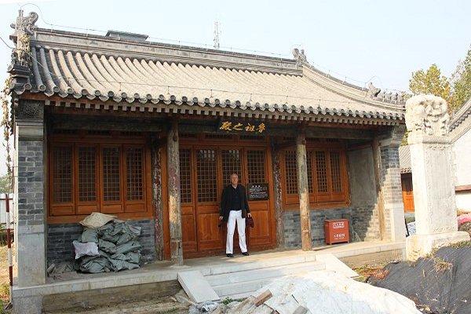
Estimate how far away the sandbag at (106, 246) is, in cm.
749.6
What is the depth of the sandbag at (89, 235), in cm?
748.0
